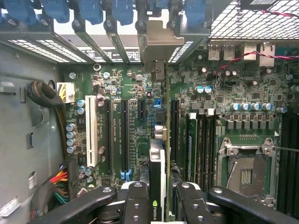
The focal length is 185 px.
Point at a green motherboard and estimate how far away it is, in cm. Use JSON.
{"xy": [136, 126], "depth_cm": 23.2}
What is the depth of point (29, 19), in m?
0.110
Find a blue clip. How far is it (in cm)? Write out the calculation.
Position in the image: (124, 9)
Edges: (112, 12), (133, 12)
Size in pixels = 133 - 112 = 21 px
Physical size ≈ 1.2 cm
Distance = focal length · physical size / size in pixels = 185 · 1.2 / 21 = 10.6 cm
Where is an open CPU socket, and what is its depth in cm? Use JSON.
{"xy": [246, 172], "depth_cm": 23.8}
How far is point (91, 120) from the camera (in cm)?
22.1
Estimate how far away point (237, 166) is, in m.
0.236
